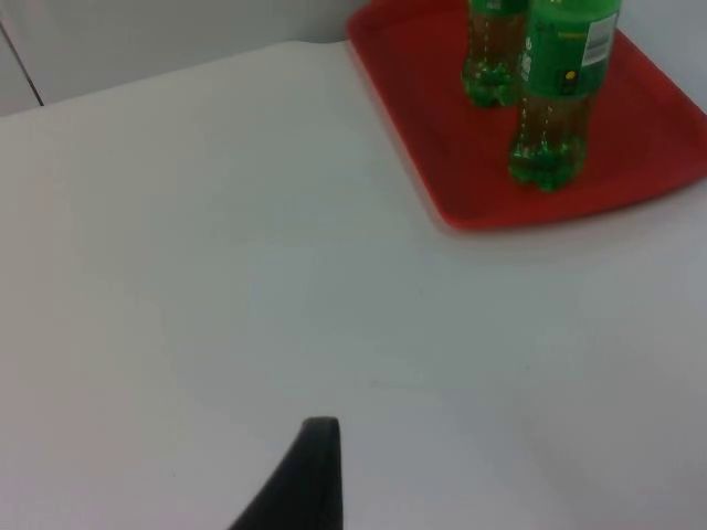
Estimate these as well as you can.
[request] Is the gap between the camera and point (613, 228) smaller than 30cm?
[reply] no
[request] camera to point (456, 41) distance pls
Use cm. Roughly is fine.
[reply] about 72cm
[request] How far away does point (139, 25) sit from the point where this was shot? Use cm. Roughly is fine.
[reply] about 68cm
